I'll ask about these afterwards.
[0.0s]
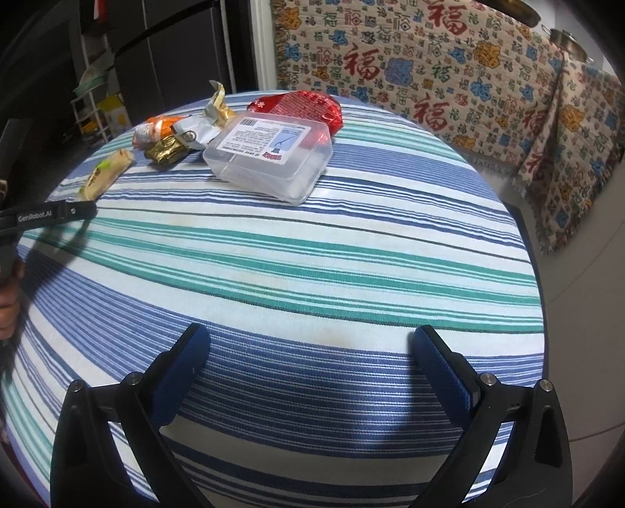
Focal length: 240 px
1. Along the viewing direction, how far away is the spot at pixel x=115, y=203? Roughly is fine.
0.18 m from the camera.
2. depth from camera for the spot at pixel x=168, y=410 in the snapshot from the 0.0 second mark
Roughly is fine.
It's 0.06 m away.
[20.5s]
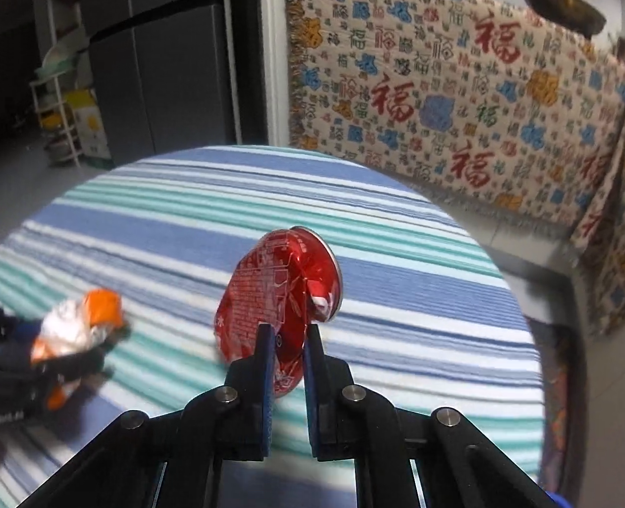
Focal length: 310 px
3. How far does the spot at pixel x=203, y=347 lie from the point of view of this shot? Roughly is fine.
It's roughly 0.21 m from the lens.
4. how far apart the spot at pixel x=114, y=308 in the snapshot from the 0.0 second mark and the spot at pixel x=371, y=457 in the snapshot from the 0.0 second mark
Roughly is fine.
Roughly 0.17 m in a straight line.
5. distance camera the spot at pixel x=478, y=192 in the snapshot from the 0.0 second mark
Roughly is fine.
About 0.19 m from the camera.
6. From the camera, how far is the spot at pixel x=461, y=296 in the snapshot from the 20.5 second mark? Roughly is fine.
Close to 0.26 m.
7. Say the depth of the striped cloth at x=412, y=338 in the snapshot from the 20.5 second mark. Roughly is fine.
Estimated at 0.22 m.
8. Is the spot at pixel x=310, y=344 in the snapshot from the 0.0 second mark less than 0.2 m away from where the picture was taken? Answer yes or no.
yes
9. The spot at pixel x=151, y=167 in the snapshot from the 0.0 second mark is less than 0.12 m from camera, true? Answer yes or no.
no
